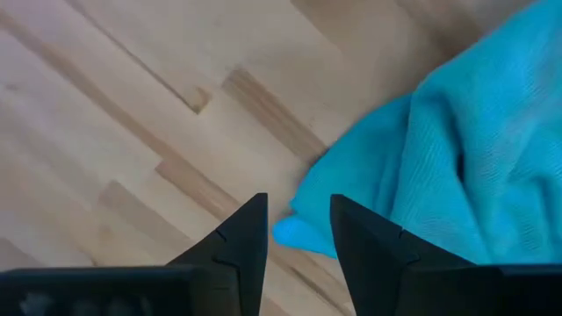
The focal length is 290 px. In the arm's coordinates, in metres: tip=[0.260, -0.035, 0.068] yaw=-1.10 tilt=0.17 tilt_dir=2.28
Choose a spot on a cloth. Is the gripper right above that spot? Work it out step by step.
Cloth: at (294, 230)
Where the gripper would land: (317, 139)
Error right in the picture ≈ -0.012 m
Error up in the picture ≈ -0.063 m
Picture right, in the arm's axes = (cos(yaw), sin(yaw)) = (cos(-1.10), sin(-1.10)) = (0.454, -0.891)
Picture up, in the arm's axes = (-sin(yaw), cos(yaw)) = (0.891, 0.454)
Move = error right × picture right + error up × picture up = -0.012 × (0.454, -0.891) + (-0.063) × (0.891, 0.454) = (-0.062, -0.018) m
Goal = tip + move = (0.260, -0.035) + (-0.062, -0.018) = (0.198, -0.053) m
Distance to move = √((-0.062)² + (-0.018)²) = 0.065 m
Lined up (within 0.02 m)? 0.065 ≥ 0.02, so no
